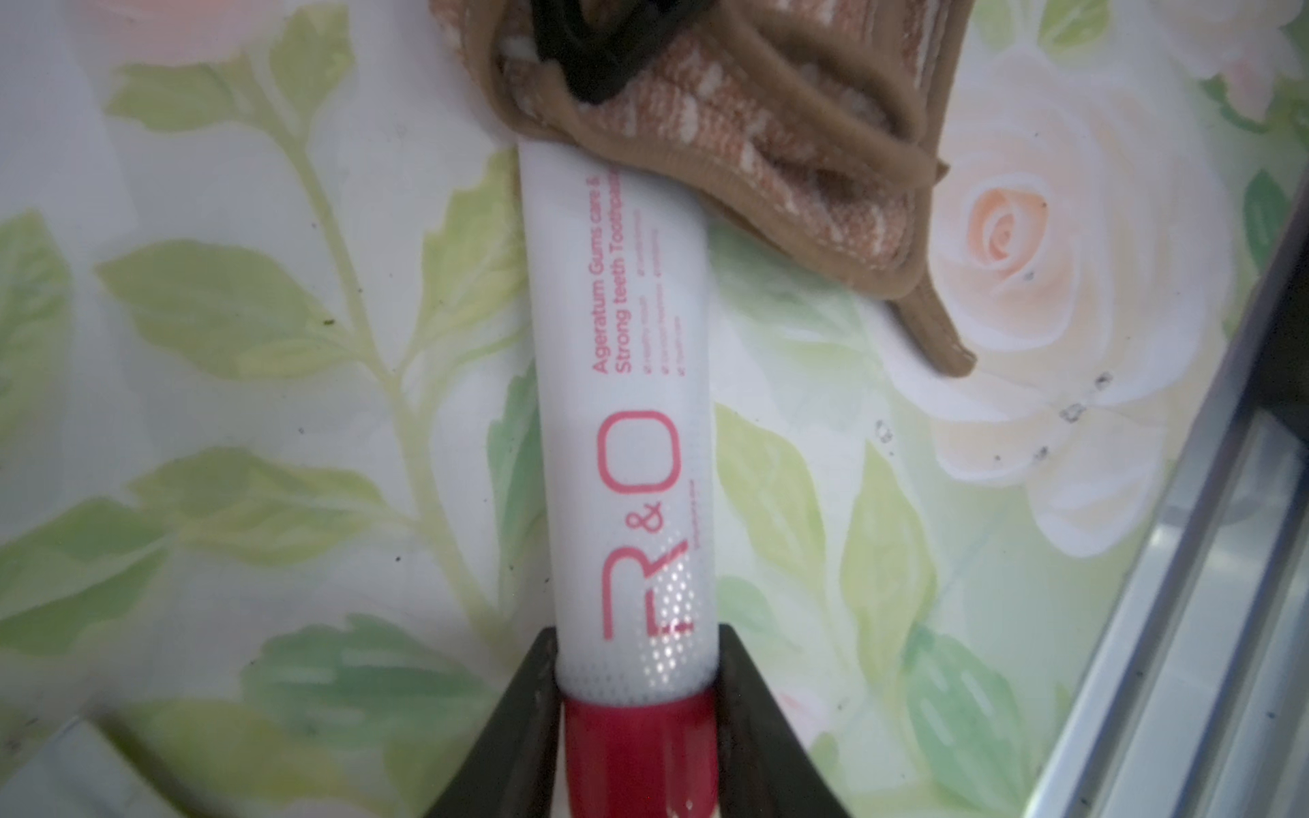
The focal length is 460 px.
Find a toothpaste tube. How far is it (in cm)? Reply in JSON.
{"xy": [622, 397], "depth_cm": 8.7}
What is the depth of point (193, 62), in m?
0.100
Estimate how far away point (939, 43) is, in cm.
10.1
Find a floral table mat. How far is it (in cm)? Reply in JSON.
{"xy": [213, 356], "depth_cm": 9.4}
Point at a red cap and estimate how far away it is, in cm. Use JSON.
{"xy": [639, 751], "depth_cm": 7.7}
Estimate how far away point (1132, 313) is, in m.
0.135
